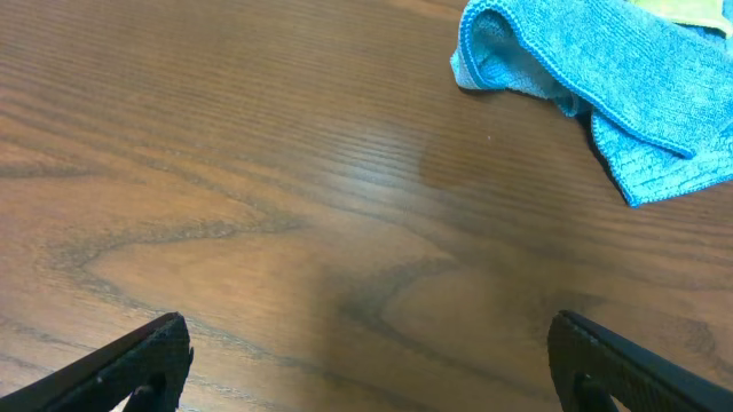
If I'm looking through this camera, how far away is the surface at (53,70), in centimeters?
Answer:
21.6 centimeters
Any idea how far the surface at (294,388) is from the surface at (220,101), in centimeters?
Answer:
16.2 centimeters
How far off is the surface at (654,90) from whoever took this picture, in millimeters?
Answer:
214 millimeters
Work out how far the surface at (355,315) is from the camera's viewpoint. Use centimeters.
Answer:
17.6 centimeters
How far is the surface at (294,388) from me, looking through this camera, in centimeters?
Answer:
16.0 centimeters
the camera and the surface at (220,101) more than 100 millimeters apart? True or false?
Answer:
true
